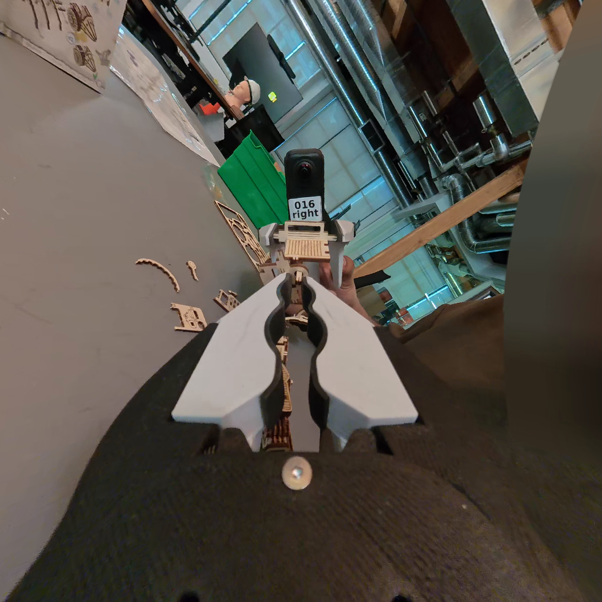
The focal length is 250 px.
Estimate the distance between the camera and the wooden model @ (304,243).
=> Looks like 16.0 cm.
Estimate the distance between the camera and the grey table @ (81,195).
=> Looks like 16.9 cm.
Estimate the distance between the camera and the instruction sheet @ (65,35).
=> Looks like 22.1 cm.
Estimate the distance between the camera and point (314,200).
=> Looks like 30.2 cm.
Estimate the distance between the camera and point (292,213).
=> Looks like 31.0 cm.
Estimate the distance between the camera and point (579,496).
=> Looks like 15.5 cm.
